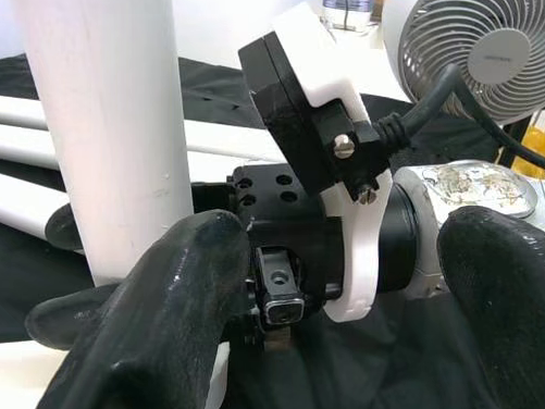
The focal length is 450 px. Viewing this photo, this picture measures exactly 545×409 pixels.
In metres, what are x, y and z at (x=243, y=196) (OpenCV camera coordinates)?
(-0.011, -0.003, 0.165)

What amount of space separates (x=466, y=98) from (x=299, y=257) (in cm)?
10.9

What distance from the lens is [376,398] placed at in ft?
0.690

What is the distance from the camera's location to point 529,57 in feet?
1.697

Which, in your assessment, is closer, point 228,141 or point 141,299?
point 141,299

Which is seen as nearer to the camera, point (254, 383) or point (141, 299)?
point (141, 299)

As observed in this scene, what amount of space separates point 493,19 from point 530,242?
510mm

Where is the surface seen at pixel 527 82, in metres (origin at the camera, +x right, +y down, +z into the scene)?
(0.325, -0.157, 0.542)

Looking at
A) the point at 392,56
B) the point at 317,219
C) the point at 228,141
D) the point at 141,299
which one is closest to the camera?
the point at 141,299

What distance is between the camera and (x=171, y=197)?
0.149 metres

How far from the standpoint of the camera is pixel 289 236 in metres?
0.154

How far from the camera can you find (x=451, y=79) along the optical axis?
0.166 metres

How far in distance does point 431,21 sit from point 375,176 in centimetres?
44.5

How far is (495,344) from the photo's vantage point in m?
0.074

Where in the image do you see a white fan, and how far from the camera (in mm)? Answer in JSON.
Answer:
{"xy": [496, 42], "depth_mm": 502}

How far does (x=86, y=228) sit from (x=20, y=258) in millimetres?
156

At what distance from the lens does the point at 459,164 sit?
178 millimetres

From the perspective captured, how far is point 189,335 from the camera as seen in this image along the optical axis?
68mm
